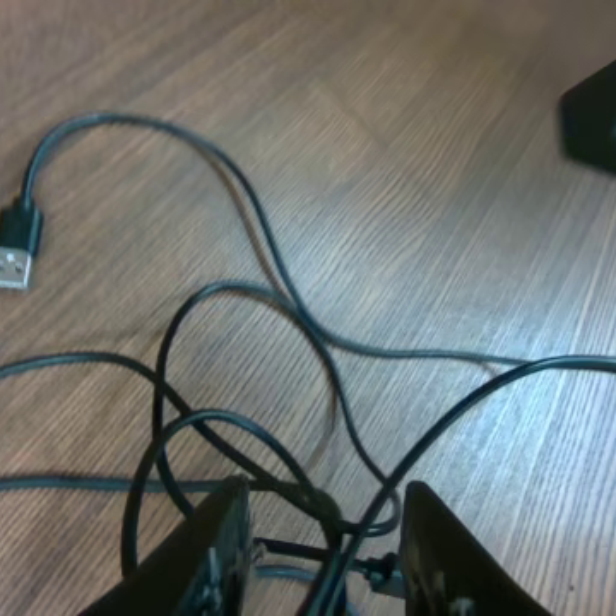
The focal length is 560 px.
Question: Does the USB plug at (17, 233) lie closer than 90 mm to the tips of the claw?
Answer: no

